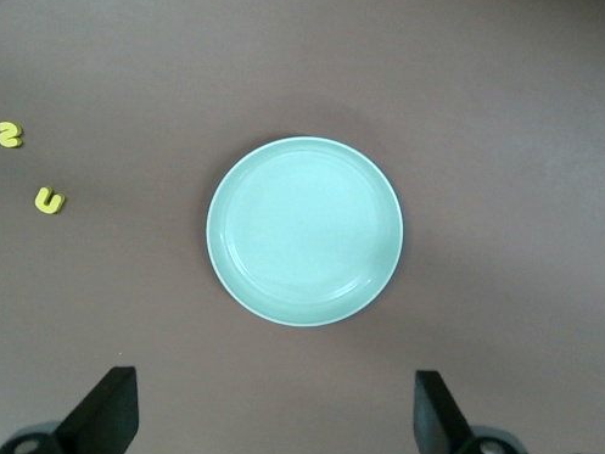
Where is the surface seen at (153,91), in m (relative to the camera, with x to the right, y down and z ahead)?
(-0.148, -0.135, 0.467)

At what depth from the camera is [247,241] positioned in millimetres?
499

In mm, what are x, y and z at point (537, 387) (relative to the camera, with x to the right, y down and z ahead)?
(274, 188, 549)

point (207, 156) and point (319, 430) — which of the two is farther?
point (319, 430)

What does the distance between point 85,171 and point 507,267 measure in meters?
0.461

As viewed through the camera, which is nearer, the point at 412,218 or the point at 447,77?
the point at 447,77

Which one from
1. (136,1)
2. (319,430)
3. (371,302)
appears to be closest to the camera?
(136,1)

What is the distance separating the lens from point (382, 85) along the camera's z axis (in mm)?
468

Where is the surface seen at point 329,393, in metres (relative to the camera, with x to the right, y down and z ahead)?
(0.031, 0.192, 0.549)

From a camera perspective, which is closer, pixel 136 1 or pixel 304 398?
pixel 136 1

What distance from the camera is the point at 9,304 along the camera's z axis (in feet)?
1.709

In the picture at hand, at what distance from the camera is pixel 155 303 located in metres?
0.522

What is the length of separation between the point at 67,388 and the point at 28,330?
8.0 centimetres

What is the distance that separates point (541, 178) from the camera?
49.2 cm

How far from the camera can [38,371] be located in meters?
0.540

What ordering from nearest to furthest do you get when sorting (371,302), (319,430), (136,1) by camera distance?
1. (136,1)
2. (371,302)
3. (319,430)

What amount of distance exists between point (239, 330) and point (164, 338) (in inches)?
3.29

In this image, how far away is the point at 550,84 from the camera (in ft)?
1.537

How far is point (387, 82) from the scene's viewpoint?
18.38 inches

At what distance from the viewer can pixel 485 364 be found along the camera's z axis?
0.541m

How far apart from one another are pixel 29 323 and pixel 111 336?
0.090m

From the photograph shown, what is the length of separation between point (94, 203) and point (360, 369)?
0.343 m

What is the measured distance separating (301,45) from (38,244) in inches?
13.61
